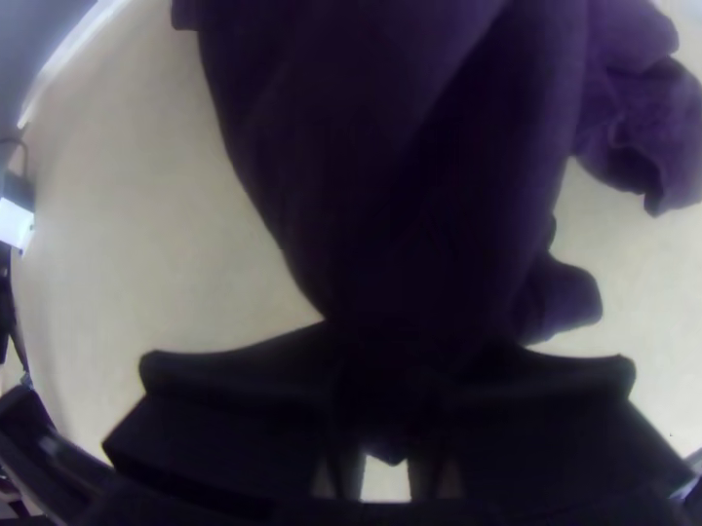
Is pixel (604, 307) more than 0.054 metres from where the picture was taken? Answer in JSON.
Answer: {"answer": true}
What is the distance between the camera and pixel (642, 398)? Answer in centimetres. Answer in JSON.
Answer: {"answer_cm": 10.9}
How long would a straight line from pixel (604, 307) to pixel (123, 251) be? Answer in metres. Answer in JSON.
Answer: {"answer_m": 0.293}
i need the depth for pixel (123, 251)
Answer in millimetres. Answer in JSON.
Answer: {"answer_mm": 200}
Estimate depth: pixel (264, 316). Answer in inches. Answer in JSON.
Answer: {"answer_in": 6.4}
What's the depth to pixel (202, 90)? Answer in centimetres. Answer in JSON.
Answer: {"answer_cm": 21.5}
